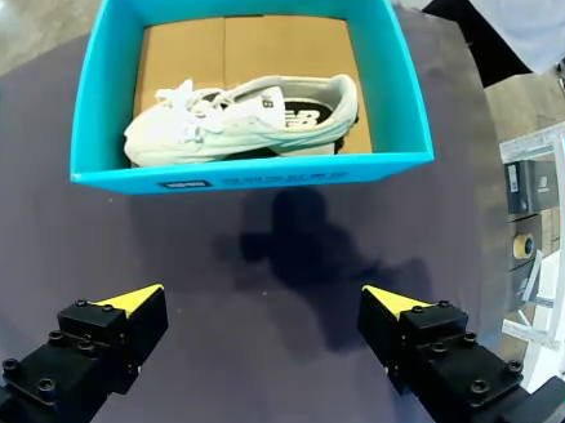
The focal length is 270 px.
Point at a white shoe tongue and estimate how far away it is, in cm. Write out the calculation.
Position in the image: (265, 106)
Edge pixels: (227, 110), (284, 106)
Apparent size = sqrt((284 - 227)**2 + (110 - 106)**2) = 57 px
Real size ~ 6.0 cm
Distance = focal length * real size / apparent size = 270 * 6.0 / 57 = 28.4 cm
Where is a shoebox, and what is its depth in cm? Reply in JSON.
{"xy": [225, 22], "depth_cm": 38.5}
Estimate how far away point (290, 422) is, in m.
0.334
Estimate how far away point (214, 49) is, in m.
0.380
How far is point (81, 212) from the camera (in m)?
0.356
